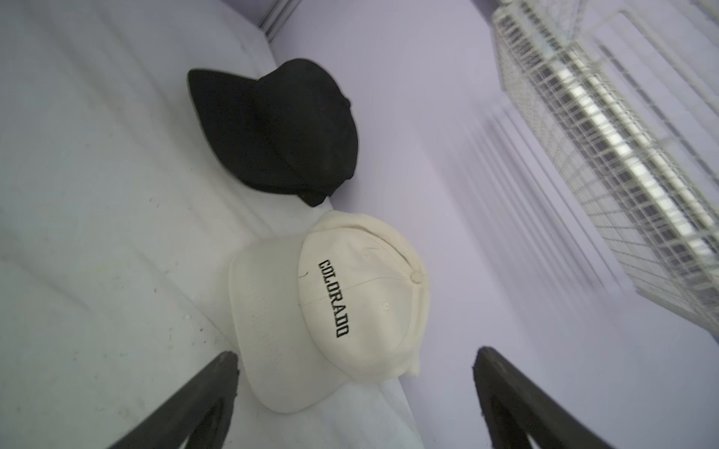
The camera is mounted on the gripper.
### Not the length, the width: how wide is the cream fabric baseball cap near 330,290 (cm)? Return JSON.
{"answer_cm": 22.8}

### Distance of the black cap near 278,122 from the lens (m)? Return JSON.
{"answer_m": 0.338}

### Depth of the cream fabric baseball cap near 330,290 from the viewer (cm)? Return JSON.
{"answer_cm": 28.3}

